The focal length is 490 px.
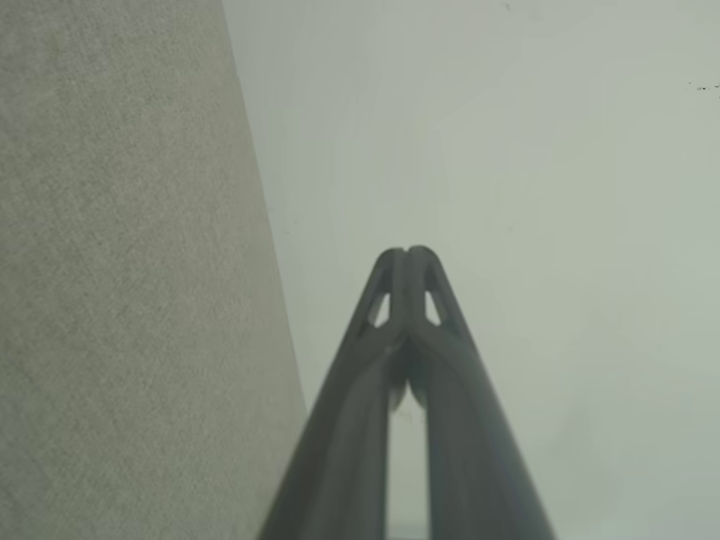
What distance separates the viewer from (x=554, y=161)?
1.967ft

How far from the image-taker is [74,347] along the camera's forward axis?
0.682ft

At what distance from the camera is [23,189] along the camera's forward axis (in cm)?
17.9

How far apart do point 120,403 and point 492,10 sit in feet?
1.637

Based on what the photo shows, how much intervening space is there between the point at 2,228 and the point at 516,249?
62.5cm

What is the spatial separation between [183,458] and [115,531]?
59 millimetres

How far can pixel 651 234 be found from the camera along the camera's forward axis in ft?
2.146

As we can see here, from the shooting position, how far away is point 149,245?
0.826 feet

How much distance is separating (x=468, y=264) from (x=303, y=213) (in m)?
0.252

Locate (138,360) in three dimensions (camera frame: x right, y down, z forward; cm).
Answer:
(-10.5, 4.2, 24.8)

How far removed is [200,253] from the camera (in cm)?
30.7

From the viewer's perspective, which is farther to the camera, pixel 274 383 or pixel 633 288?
pixel 633 288

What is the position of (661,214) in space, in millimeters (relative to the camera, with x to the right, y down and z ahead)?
(424, -77, 632)

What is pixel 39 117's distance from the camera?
0.599 ft

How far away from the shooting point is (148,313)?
25.5 centimetres

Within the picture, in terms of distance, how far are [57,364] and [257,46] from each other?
17.86 inches

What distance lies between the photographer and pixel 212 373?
328 millimetres

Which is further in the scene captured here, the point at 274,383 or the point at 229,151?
the point at 274,383

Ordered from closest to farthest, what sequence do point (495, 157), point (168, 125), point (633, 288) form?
point (168, 125)
point (495, 157)
point (633, 288)

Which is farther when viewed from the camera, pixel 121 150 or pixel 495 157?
pixel 495 157

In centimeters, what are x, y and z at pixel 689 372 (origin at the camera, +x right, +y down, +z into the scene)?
(58.2, 18.4, 80.4)

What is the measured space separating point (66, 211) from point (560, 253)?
63.8 cm

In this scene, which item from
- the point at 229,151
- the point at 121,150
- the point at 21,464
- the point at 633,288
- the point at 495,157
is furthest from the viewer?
the point at 633,288
